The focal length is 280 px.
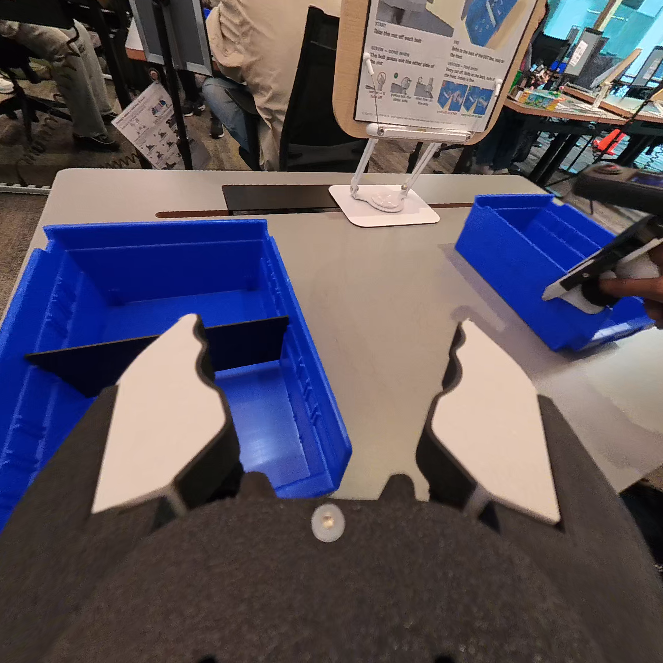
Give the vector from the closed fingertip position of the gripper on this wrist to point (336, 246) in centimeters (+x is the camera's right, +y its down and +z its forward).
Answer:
(1.0, -14.3, 35.8)

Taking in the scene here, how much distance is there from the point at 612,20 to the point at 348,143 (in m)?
6.799

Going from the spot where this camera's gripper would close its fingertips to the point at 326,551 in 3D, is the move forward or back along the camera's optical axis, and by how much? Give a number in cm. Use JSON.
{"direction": "back", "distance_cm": 9.8}

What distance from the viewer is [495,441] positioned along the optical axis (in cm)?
6.9

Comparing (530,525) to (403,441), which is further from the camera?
(403,441)

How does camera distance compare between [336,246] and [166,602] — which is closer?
[166,602]

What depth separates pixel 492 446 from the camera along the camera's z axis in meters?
0.068

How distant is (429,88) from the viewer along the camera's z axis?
0.444m

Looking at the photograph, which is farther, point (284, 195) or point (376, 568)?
point (284, 195)

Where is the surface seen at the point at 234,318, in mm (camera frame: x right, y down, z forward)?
(-126, -17, 361)

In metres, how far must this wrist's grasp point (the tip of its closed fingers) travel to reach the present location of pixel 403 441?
0.219

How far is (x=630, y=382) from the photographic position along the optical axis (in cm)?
41.4

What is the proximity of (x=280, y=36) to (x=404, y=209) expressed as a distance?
0.831 m

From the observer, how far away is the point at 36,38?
1520mm

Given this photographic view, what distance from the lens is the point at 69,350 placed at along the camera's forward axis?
21.2cm

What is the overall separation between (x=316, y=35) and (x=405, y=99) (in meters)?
0.636

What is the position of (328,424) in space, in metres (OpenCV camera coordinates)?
(-0.002, 0.071, 0.212)

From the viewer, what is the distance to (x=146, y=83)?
2.148 m

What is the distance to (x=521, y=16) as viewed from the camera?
433 millimetres

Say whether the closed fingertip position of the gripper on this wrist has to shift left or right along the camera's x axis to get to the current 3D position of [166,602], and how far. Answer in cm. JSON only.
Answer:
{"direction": "left", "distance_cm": 2.3}

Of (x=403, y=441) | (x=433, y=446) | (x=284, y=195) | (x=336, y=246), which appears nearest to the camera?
(x=433, y=446)

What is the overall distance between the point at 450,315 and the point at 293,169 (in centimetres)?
107.6

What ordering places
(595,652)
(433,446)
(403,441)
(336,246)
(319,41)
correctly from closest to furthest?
(595,652) < (433,446) < (403,441) < (336,246) < (319,41)

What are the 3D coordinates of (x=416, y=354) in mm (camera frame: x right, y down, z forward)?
(117, 32, 379)

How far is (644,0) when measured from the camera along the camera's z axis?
425.5cm

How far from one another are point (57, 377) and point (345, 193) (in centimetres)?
58.5

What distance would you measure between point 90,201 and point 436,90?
0.597 m
